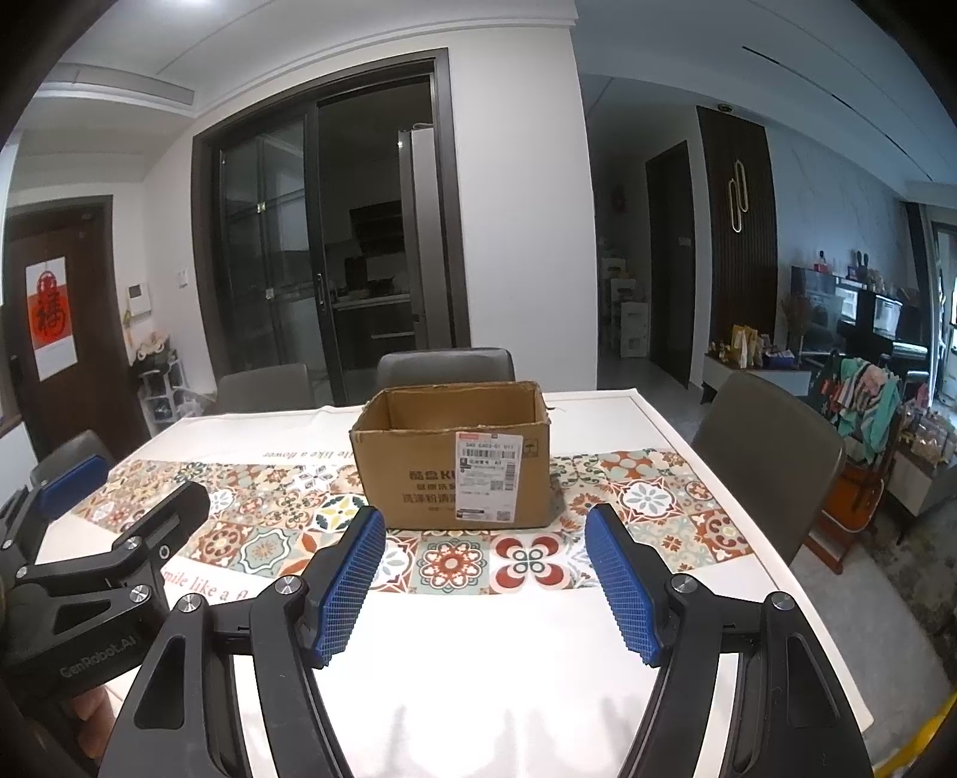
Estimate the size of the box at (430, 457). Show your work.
True size ≈ 22.6 cm
Edges: (355, 461), (548, 453)
Size in pixels = √((548 - 355)² + (461 - 453)²) = 193 px
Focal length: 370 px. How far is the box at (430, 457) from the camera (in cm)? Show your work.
Distance from the camera = focal length × true size / size in pixels = 370 × 22.6 / 193 = 43.3 cm
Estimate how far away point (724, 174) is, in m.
1.778
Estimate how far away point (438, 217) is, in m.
1.532
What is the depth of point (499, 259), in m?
1.496
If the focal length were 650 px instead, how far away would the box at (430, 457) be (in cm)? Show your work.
Distance from the camera = focal length × true size / size in pixels = 650 × 22.6 / 193 = 76.1 cm
